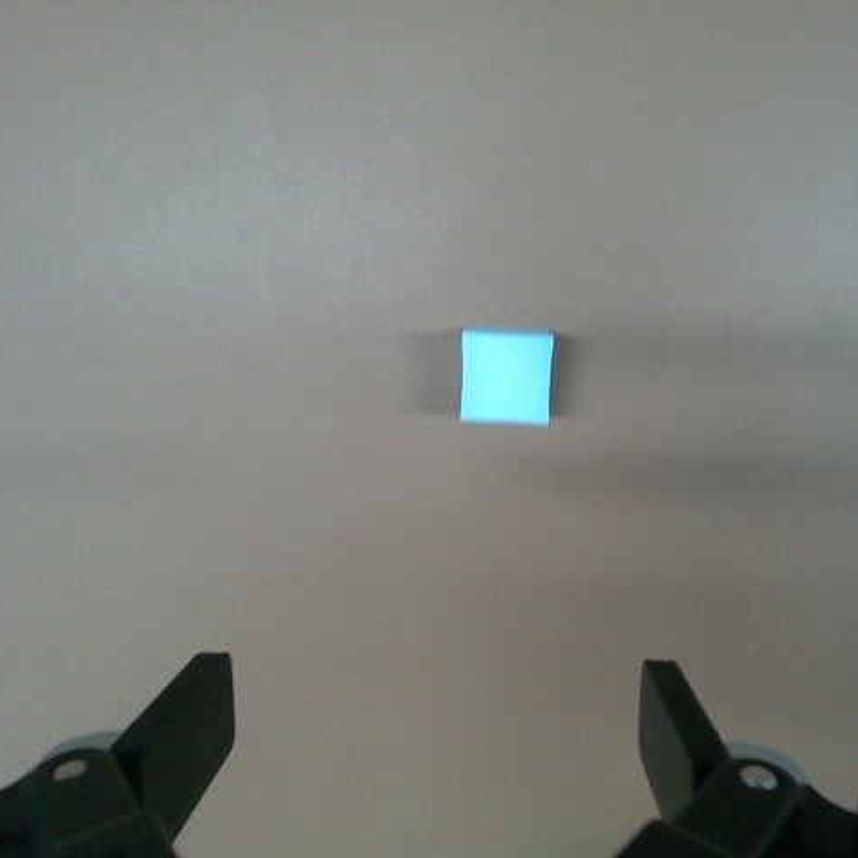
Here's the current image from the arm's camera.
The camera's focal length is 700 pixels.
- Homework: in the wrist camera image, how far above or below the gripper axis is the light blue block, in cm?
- up by 8.5 cm
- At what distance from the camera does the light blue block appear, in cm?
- 46.4 cm
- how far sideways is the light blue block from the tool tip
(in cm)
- right by 2.6 cm
